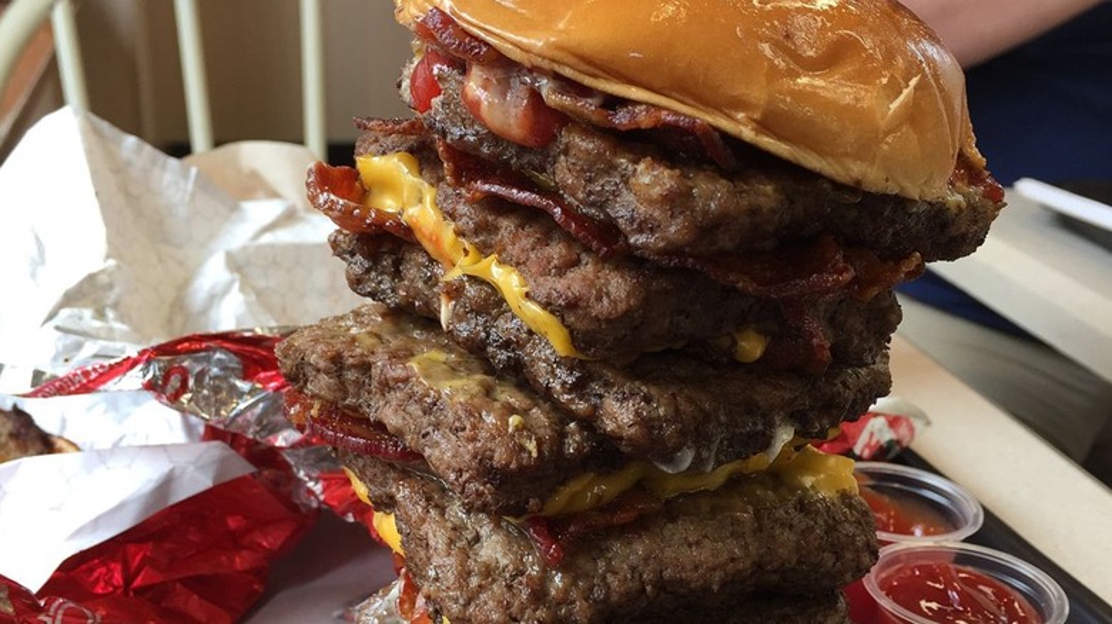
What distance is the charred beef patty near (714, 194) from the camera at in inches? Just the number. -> 12.8
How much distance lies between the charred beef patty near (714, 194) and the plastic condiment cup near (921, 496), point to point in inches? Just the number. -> 8.0
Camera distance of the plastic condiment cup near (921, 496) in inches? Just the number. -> 19.5
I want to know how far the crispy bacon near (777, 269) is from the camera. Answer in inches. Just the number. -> 13.6
